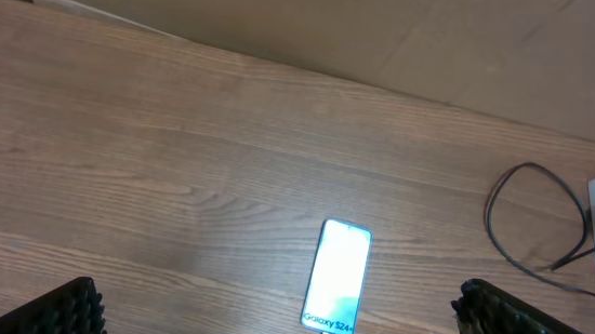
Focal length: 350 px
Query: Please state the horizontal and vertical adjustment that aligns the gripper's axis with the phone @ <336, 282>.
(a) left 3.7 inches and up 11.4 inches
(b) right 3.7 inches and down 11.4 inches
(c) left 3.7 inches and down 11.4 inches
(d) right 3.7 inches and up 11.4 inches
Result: b
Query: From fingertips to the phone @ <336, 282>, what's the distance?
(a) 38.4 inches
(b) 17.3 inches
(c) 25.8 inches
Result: b
